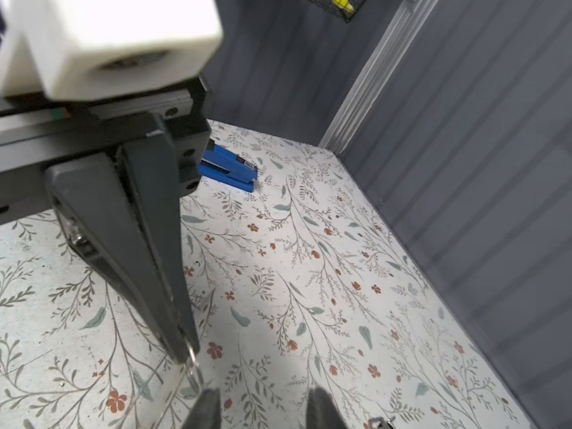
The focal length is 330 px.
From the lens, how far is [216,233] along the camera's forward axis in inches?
17.47

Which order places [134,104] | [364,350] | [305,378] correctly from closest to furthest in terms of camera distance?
1. [134,104]
2. [305,378]
3. [364,350]

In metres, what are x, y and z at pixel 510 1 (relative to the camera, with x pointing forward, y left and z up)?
(0.591, -0.377, 0.338)

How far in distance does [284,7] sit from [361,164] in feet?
1.233

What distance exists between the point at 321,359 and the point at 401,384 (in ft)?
0.370

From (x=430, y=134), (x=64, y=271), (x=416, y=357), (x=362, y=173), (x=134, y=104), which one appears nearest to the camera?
(x=134, y=104)

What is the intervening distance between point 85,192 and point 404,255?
2.005ft

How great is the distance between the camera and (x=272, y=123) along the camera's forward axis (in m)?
0.791

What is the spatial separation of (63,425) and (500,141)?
2.231 ft

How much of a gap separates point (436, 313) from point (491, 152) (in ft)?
0.906

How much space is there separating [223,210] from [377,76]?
0.521m

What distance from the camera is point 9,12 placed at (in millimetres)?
65

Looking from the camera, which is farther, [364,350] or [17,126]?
[364,350]

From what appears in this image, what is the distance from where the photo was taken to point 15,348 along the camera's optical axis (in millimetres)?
246

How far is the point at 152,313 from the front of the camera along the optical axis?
12.0 cm

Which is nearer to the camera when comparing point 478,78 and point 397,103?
point 478,78

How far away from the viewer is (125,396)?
260 millimetres

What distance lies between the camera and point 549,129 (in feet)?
1.747

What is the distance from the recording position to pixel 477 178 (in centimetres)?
61.0

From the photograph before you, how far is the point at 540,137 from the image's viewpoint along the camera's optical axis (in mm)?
540

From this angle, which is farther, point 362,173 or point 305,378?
point 362,173

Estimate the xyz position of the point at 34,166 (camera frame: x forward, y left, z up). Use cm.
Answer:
(10.4, 8.3, 1.5)

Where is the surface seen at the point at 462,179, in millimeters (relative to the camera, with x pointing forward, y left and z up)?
(632, -321, 61)
